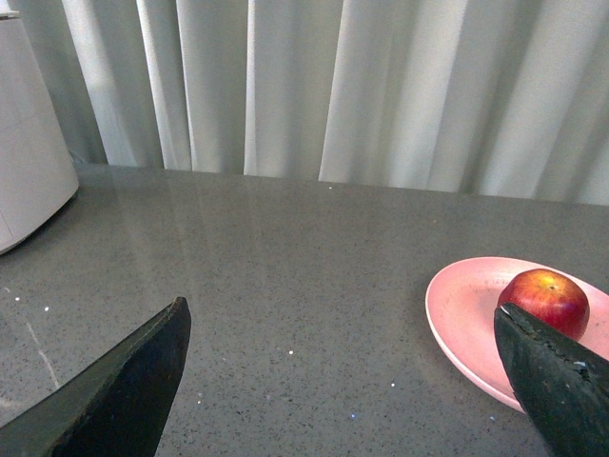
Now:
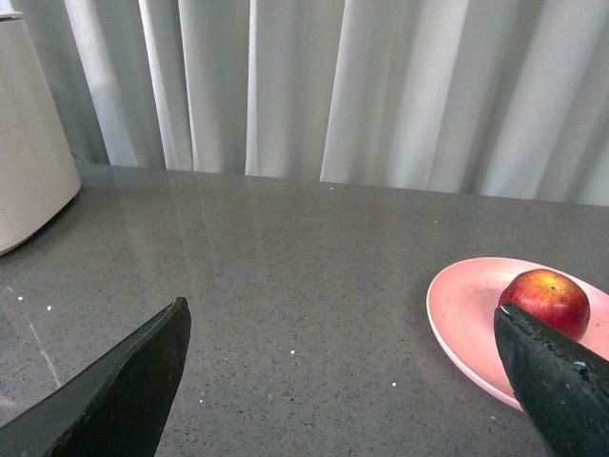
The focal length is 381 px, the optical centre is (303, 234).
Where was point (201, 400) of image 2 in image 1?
[199, 401]
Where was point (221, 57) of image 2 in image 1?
[219, 56]
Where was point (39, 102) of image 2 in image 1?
[36, 101]
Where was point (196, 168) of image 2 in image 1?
[194, 168]
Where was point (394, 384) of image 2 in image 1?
[393, 384]
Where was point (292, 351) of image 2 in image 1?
[291, 352]
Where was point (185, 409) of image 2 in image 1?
[182, 410]
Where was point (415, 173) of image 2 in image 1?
[414, 173]
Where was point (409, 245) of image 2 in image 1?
[408, 244]
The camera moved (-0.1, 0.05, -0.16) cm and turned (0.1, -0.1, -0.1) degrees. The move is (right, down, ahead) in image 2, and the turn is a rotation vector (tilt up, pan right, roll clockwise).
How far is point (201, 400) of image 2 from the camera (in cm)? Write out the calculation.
Same point in image 1: (199, 401)
Lens distortion: small
Corrected for the turn = (199, 401) rotated by (-0.1, 0.1, 0.1) degrees = (199, 402)
Disparity in x = 199 − 201 = -2 px, too small to triangulate
Depth ≈ 34.1 cm
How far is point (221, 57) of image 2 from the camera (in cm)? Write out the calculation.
Same point in image 1: (219, 56)
Lens distortion: small
Corrected for the turn = (219, 56) rotated by (-0.1, 0.1, 0.1) degrees = (220, 57)
Disparity in x = 220 − 221 = -1 px, too small to triangulate
Depth ≈ 65.1 cm
